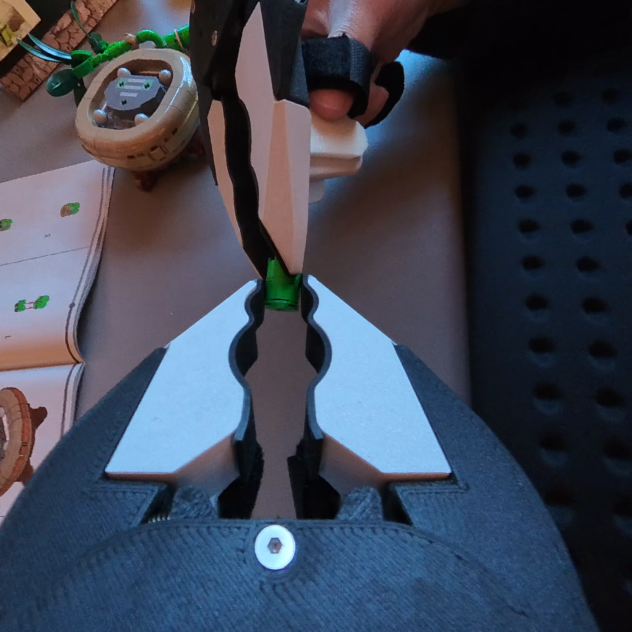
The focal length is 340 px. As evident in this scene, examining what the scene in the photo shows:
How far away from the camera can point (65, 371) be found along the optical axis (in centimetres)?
22.5

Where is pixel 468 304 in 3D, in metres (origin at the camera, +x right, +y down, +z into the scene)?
(0.085, -0.007, 0.202)

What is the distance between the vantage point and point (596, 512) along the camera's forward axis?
0.150 m

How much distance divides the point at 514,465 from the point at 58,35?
0.526 meters

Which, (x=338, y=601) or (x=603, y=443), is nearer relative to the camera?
(x=338, y=601)

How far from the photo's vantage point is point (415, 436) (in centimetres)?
7.3

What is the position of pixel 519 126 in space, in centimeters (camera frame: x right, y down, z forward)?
(11.8, -11.2, 20.9)

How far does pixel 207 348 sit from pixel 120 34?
1.455 ft

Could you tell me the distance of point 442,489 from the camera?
0.211 feet

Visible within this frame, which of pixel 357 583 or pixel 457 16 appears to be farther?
pixel 457 16

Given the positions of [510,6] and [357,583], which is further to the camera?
[510,6]

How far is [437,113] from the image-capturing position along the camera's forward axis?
0.247m

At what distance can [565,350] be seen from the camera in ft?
0.558

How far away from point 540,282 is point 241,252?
0.587 ft

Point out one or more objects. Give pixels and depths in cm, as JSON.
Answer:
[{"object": "tan lego pot", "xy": [140, 119], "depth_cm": 22.1}, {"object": "open instruction booklet", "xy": [5, 280], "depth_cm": 25.8}]

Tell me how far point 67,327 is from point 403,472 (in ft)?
0.829

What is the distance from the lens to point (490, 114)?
216 mm

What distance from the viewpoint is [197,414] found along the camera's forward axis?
74mm
